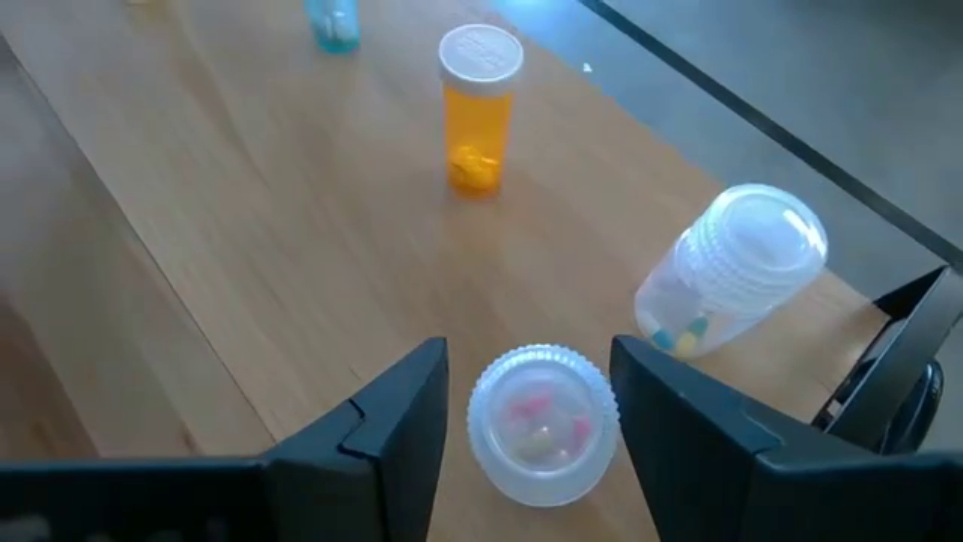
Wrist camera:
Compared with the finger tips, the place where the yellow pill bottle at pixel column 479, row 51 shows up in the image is higher.
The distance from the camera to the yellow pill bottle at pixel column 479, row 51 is 148 mm.
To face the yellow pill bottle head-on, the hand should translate 15 mm left and 66 mm up.
